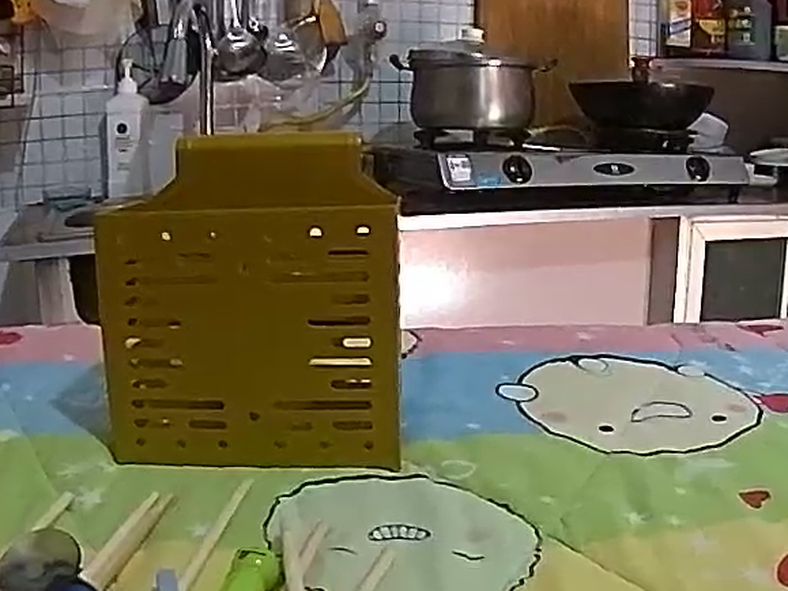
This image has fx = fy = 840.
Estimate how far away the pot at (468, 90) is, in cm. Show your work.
Physical span ≈ 16.3 cm
Edges: (468, 131), (471, 45)
Span in pixels = √((471 - 468)² + (131 - 45)²) = 86 px
Distance = focal length × physical span / span in pixels = 840 × 16.3 / 86 = 159.2 cm
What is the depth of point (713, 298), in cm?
163.6
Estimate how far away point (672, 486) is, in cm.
37.4
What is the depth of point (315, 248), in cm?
39.0
